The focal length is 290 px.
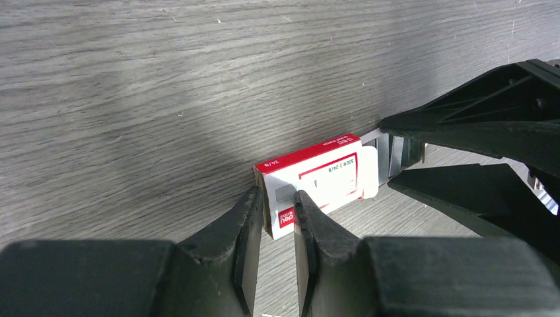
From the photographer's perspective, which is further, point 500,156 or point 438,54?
point 438,54

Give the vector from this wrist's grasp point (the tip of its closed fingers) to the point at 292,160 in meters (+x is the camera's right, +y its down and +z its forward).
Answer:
(0.009, -0.018, 0.001)

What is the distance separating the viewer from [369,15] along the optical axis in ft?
0.542

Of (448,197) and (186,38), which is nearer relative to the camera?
(186,38)

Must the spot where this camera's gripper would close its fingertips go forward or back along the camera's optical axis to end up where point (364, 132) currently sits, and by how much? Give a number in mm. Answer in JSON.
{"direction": "forward", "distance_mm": 38}

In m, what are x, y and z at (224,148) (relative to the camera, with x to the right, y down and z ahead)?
(-0.026, -0.006, 0.135)

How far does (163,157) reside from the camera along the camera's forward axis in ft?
0.395

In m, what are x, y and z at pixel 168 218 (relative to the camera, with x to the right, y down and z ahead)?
(-0.050, 0.026, 0.128)

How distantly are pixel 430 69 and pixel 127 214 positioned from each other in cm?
22.0

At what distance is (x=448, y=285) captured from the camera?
0.030 m

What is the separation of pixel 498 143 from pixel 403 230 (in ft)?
0.449

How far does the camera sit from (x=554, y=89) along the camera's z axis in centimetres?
13.0

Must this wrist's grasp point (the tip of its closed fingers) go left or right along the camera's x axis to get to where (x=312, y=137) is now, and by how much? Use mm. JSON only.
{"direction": "right", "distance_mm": 21}

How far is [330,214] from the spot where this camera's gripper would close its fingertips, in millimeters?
57

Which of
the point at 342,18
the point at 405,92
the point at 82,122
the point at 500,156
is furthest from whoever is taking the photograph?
the point at 405,92

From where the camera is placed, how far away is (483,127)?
0.134 metres

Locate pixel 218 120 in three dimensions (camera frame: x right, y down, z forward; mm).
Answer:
(-28, -18, 130)

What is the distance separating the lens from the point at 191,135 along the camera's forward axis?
0.409 feet

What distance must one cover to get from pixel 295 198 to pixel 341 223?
77 mm

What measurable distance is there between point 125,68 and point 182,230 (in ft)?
0.241

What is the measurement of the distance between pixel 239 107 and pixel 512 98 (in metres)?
0.142

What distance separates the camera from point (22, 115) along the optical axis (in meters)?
0.092

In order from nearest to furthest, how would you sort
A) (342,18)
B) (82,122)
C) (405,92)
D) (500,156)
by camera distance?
(82,122)
(500,156)
(342,18)
(405,92)

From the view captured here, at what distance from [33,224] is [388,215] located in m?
0.219

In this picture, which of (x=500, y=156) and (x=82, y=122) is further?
(x=500, y=156)

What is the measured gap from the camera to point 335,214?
192 mm

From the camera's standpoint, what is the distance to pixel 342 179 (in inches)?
6.56
